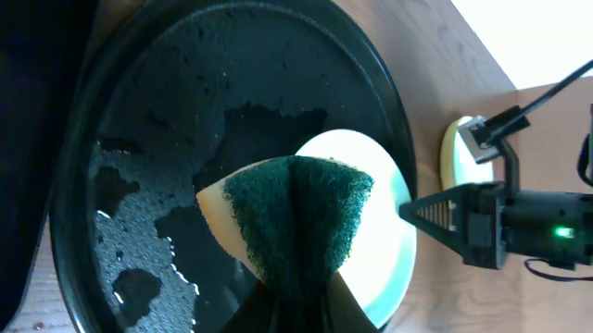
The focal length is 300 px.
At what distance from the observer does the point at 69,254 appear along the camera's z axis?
0.14 meters

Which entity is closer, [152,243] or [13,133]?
[13,133]

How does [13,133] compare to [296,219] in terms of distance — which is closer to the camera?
[296,219]

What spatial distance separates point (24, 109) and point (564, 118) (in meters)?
1.01

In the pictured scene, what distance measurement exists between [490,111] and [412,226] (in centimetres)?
49.9

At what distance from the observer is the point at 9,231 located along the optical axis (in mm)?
132

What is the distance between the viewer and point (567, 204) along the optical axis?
225 mm

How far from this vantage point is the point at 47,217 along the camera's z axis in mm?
140

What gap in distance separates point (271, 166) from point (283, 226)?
0.02 metres

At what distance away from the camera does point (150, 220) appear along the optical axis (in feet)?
0.61

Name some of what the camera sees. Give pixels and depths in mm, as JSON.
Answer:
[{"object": "sponge", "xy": [296, 217], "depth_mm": 81}, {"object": "plate", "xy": [389, 231], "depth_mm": 336}]

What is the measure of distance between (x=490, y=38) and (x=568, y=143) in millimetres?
345

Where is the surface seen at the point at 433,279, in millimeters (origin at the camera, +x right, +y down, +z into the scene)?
(201, 168, 447)

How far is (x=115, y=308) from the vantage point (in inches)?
6.65

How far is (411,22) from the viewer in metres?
0.44

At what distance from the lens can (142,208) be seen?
0.597 feet

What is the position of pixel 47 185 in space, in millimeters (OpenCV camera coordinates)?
(-121, 9, 143)

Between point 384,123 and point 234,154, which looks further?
point 384,123
